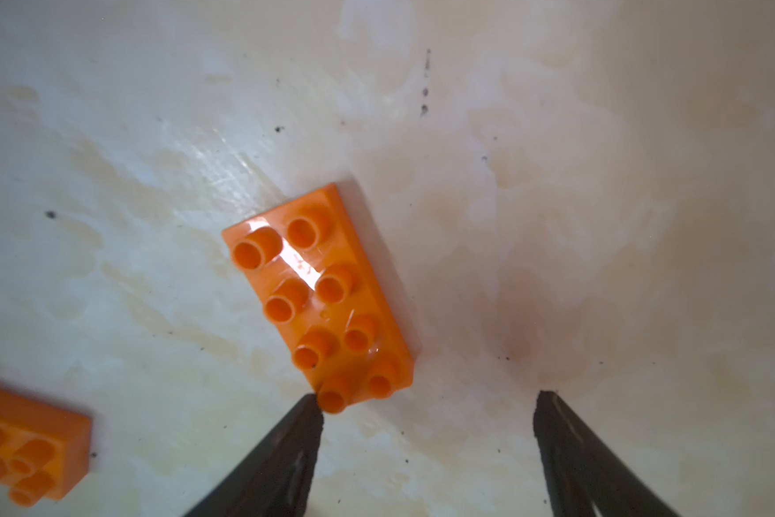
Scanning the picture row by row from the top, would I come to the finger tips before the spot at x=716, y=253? No.
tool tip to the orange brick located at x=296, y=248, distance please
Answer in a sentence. The straight-line distance between the gripper tips and the orange brick located at x=296, y=248 is 63 millimetres.
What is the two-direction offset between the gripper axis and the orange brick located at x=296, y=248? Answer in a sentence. It's 36 millimetres to the left and 50 millimetres up in the gripper's frame.
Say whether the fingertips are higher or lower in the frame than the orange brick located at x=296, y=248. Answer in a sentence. In the frame, the fingertips appear lower than the orange brick located at x=296, y=248.
